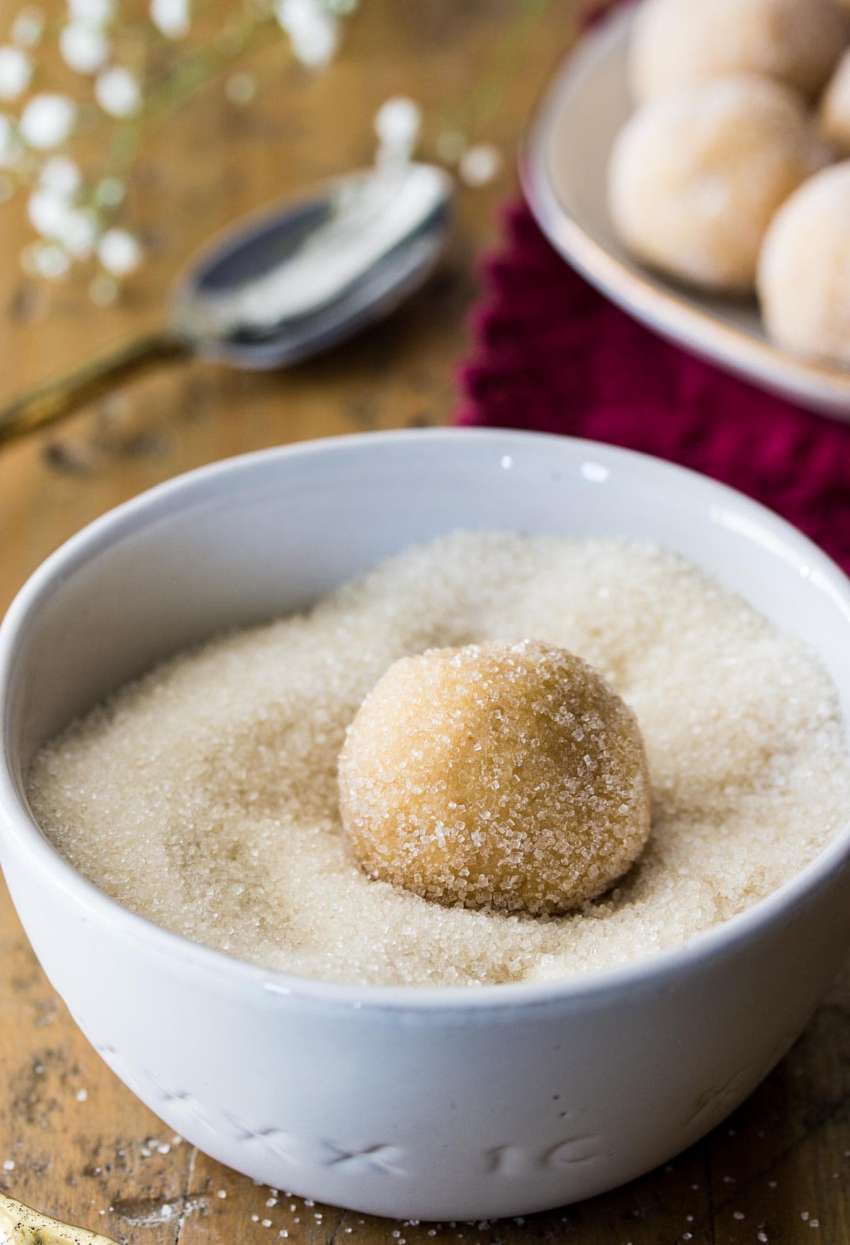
Please compute the straight-line distance between the spot at pixel (272, 868) and the sugar-coated dough ball at pixel (496, 779). Give it in mm. A rough figure will do. Leave out the unit. Answer: 28
does the camera sit more than 180 mm from the sugar-coated dough ball at pixel (496, 779)
Write 1 for yes and 0 for no. Answer: 1
What's the depth of the spot at pixel (659, 608) in this frame, in mm? A rough figure will do. Leave out the unit. Answer: 287
